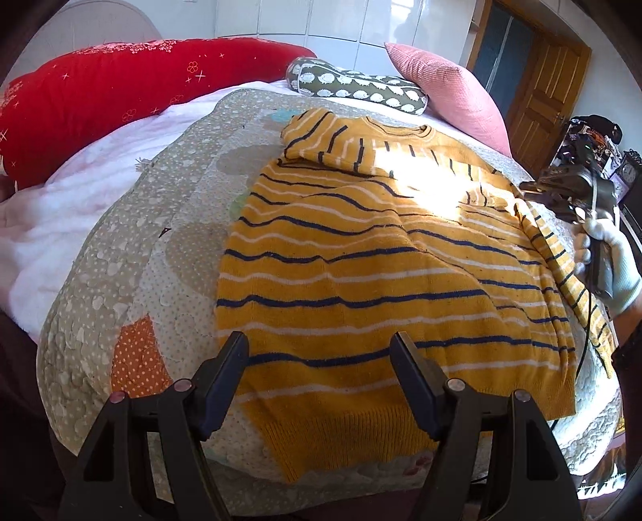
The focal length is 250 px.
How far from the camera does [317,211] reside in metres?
0.218

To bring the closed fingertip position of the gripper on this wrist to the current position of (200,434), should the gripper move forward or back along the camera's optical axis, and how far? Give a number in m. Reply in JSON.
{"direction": "back", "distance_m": 0.074}

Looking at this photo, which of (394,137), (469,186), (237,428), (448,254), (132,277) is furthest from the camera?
(394,137)

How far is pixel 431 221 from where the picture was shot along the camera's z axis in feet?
0.759

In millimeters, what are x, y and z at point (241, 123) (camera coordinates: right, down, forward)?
(-139, -262, 370)

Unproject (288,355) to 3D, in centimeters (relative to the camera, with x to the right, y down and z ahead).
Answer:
(-1.8, 4.9, 13.4)

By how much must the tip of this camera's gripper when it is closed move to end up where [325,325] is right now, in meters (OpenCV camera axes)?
(0.004, 0.000, 0.022)

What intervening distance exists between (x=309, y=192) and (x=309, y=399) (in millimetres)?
196

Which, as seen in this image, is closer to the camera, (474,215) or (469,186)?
(474,215)

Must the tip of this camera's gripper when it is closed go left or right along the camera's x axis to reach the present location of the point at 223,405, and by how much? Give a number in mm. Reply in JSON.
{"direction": "left", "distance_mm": 34}

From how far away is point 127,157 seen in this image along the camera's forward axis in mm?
270

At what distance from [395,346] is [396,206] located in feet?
0.622

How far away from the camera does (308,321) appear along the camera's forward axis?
0.504ft

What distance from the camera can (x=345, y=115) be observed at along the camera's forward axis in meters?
0.435

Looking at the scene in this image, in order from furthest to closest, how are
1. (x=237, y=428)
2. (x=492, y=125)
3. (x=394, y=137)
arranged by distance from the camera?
1. (x=492, y=125)
2. (x=394, y=137)
3. (x=237, y=428)

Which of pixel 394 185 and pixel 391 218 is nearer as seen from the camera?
pixel 391 218

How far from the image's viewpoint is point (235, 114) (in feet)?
1.295

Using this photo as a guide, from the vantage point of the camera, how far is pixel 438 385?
7.2cm

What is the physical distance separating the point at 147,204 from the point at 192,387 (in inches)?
9.00

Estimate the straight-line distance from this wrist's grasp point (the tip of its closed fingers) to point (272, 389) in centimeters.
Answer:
4.1

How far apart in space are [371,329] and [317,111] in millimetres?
334

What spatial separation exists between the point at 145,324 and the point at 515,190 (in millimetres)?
521

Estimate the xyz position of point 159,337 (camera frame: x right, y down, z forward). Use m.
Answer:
(-0.107, 0.045, 0.136)

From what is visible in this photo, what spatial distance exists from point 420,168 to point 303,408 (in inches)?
12.23

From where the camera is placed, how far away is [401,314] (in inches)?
6.39

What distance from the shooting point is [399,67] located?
0.558 m

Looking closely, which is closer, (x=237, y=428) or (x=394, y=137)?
(x=237, y=428)
